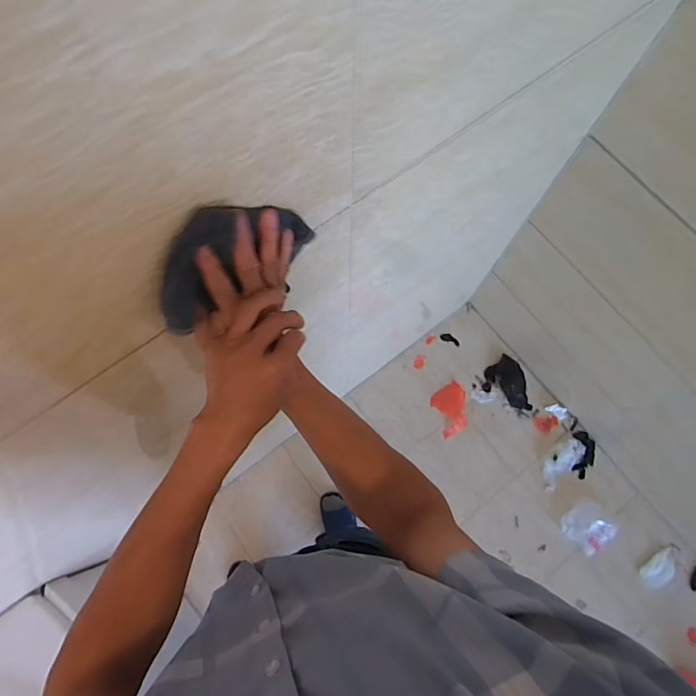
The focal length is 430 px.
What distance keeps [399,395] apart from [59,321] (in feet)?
4.316

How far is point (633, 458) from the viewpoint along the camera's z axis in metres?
1.372

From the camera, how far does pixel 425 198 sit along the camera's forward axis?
594 millimetres

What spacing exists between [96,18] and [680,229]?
38.74 inches

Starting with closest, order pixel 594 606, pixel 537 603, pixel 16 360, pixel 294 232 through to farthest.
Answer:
pixel 537 603, pixel 16 360, pixel 294 232, pixel 594 606

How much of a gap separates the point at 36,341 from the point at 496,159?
24.13 inches

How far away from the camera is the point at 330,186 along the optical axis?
0.418 m

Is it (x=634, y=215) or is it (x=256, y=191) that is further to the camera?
(x=634, y=215)

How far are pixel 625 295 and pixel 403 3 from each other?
101.0 centimetres

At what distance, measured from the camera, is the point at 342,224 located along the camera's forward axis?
497 millimetres

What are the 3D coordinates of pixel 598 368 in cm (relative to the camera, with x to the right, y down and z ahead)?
(75.8, 6.5, 131.7)

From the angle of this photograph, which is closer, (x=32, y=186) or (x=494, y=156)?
(x=32, y=186)

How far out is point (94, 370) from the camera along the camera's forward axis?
15.96 inches

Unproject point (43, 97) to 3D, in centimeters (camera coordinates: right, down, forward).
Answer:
(-14.2, -11.7, 20.4)

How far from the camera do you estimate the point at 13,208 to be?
236mm

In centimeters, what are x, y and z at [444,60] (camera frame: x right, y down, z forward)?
(8.3, -24.5, 37.6)

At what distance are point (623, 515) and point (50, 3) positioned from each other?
5.666 feet

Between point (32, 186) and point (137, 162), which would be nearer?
point (32, 186)

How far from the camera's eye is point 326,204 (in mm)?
440

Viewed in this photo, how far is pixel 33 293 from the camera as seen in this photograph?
0.294m

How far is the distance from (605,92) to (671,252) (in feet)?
1.170

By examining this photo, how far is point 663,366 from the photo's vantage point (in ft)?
3.555

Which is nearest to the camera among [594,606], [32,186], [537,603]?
[32,186]
